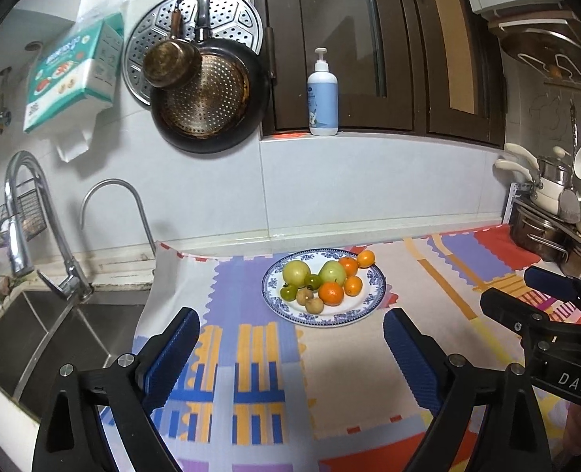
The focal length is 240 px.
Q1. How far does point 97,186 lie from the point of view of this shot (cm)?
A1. Around 29.3 centimetres.

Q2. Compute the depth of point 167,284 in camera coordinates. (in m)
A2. Somewhere near 0.417 metres.

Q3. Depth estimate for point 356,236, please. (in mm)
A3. Approximately 524 millimetres.

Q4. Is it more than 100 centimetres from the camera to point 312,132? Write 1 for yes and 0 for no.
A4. 0

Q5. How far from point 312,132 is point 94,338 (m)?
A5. Estimated: 0.617 metres.

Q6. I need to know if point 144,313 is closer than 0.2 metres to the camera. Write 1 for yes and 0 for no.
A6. 0

